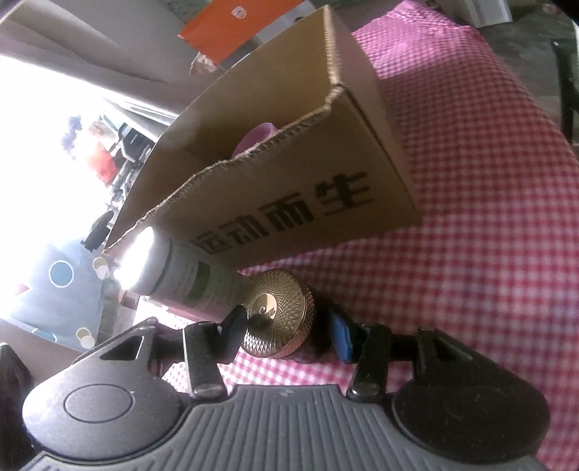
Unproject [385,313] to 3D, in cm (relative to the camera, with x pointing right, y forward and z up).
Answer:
(5.6, 14.9, -3.9)

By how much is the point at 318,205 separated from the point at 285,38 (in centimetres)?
20.2

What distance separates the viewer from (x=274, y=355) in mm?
123

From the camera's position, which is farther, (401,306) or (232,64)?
(232,64)

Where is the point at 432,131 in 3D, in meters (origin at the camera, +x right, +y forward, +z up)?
(0.112, 0.176, 0.090)

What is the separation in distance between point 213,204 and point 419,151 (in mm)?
152

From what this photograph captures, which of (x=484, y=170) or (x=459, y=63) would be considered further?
(x=459, y=63)

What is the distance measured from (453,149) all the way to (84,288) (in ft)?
7.055

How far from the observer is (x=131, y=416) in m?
0.041

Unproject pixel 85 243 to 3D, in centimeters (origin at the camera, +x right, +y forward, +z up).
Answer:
(-126.0, 131.3, 2.4)

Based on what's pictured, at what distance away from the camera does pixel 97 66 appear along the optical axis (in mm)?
754

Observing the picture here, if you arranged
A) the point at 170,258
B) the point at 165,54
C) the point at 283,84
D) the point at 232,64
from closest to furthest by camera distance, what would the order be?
the point at 170,258
the point at 283,84
the point at 232,64
the point at 165,54

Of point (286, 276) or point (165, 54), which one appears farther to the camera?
point (165, 54)

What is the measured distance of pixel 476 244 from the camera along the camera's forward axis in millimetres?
127

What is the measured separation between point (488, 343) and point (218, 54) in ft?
3.357

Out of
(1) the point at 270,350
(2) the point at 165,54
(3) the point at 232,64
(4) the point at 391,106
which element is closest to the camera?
(1) the point at 270,350

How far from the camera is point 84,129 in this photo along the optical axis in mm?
1569

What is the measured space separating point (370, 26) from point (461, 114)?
27.8 cm

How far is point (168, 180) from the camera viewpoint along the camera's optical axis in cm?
33.5

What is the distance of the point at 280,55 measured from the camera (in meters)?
0.235

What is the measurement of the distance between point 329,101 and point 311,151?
0.026 meters

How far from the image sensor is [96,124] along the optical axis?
165.2cm

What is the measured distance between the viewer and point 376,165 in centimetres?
11.6
